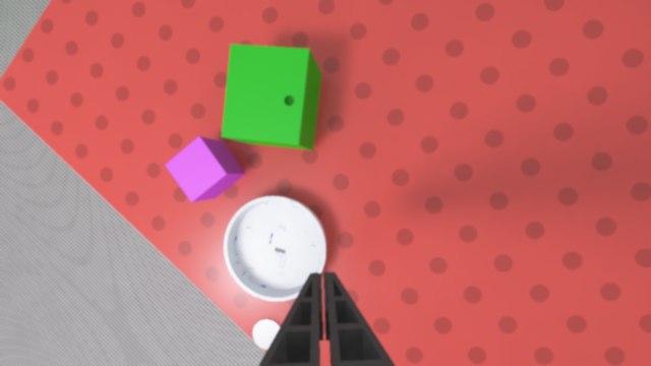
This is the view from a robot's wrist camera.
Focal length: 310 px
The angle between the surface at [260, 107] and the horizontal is 0 deg.
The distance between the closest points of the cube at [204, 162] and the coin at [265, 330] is 0.11 m.
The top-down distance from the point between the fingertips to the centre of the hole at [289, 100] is 0.11 m.
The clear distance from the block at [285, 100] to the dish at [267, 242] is 0.04 m.
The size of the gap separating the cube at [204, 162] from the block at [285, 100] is 0.02 m.
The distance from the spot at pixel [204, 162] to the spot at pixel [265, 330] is 0.14 m.
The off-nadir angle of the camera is 9 deg.
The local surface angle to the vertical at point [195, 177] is 90 deg.
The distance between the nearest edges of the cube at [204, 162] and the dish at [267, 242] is 0.02 m.
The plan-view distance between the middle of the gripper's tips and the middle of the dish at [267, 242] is 0.05 m.
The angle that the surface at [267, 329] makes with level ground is 0 deg.
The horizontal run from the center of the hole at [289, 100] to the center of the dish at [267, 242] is 0.10 m.
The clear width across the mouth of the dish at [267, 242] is 0.07 m.
